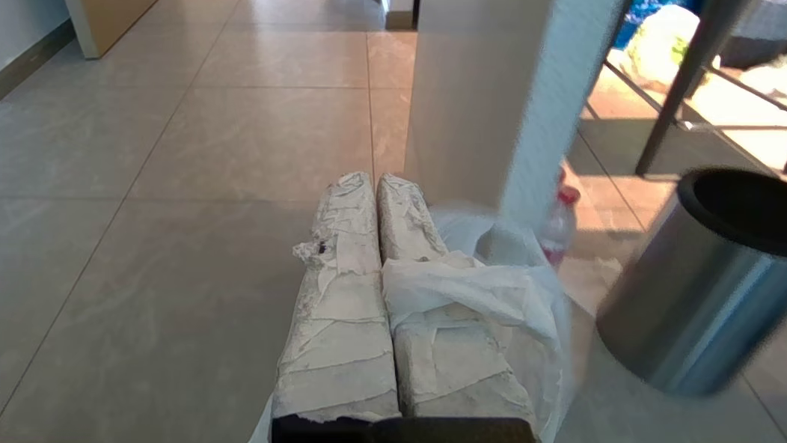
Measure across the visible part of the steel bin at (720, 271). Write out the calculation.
Physical size ≈ 37.3 cm
Endpoints: (650, 385), (779, 178)
Apparent size = √((779 − 650)² + (385 − 178)²) = 244 px
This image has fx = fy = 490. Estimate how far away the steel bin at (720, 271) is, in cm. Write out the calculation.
Distance from the camera = focal length × physical size / apparent size = 490 × 37.3 / 244 = 74.9 cm
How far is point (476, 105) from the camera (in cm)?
47.9
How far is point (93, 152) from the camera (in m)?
1.35
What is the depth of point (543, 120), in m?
0.34
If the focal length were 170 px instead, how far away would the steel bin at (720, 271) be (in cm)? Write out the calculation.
Distance from the camera = focal length × physical size / apparent size = 170 × 37.3 / 244 = 26.0 cm
